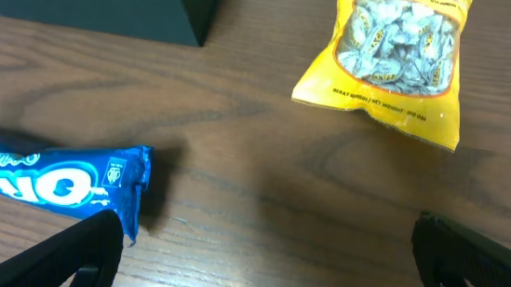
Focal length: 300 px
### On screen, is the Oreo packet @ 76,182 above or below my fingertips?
above

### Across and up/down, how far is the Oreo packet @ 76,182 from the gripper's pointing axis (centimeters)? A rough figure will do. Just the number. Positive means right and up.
(-11, -3)

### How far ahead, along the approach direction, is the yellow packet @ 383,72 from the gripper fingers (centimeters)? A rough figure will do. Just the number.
12

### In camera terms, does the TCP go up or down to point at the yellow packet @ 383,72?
up

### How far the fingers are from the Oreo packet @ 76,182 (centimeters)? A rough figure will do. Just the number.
13

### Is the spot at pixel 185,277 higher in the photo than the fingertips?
no

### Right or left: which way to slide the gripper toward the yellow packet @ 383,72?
right

